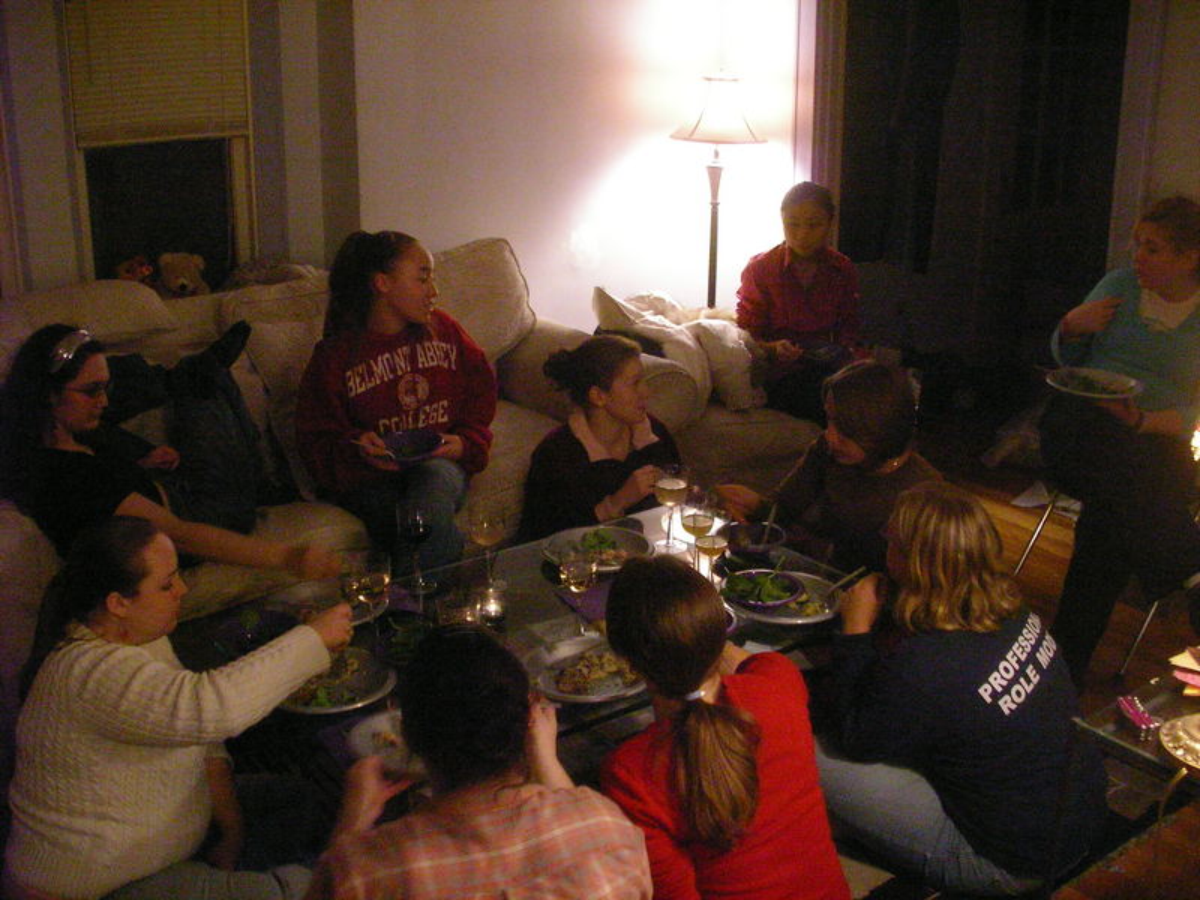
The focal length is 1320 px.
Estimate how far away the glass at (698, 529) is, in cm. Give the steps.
Opposite edges: (691, 486), (696, 563)
Physical size ≈ 17.1 cm
Size in the image = √((696 - 691)² + (563 - 486)²) = 77 px
Distance from the camera = focal length × physical size / size in the image = 1320 × 17.1 / 77 = 293.1 cm
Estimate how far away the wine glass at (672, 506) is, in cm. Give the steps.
Opposite edges: (671, 472), (671, 553)
Physical size ≈ 19.3 cm
Size in the image = 553 - 472 = 81 px
Distance from the camera = focal length × physical size / size in the image = 1320 × 19.3 / 81 = 314.5 cm
